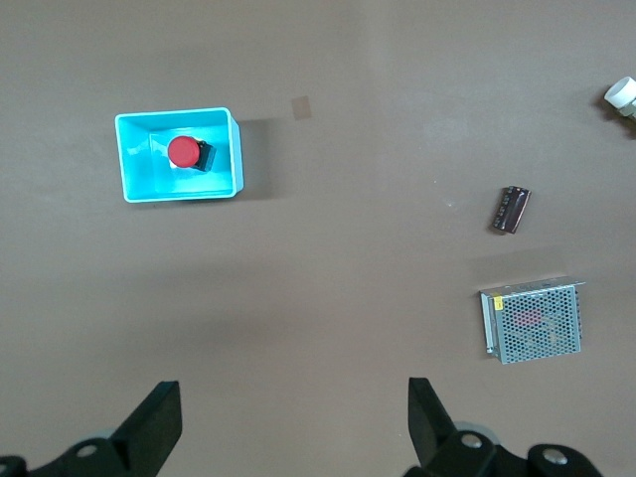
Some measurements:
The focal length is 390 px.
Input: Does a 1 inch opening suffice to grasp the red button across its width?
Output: No.
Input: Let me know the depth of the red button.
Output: About 18.4 inches.
